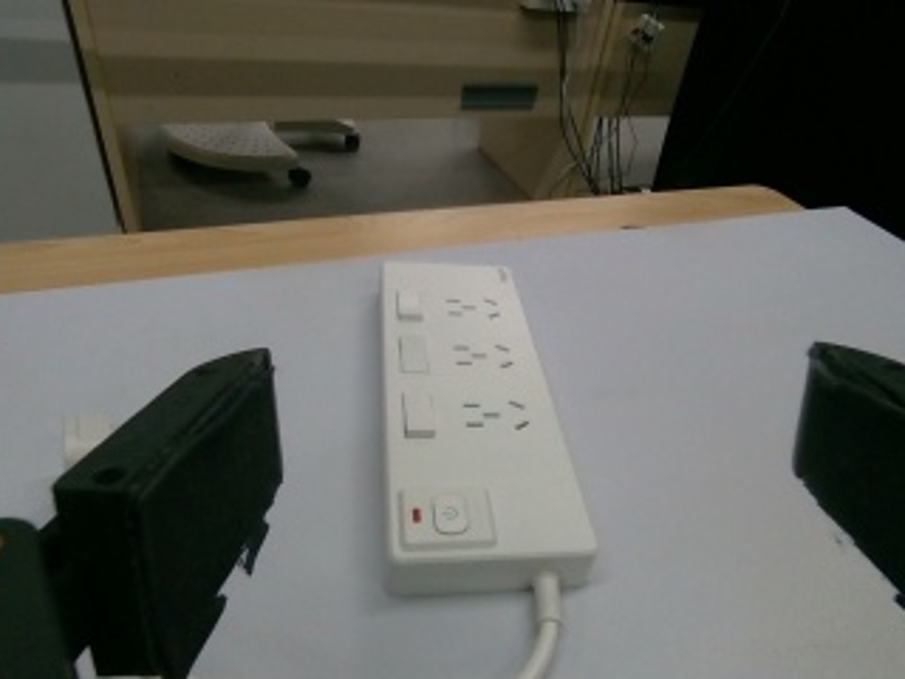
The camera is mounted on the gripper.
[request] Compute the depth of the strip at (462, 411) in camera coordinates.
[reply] 11.9in.
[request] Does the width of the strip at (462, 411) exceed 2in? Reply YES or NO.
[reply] YES.
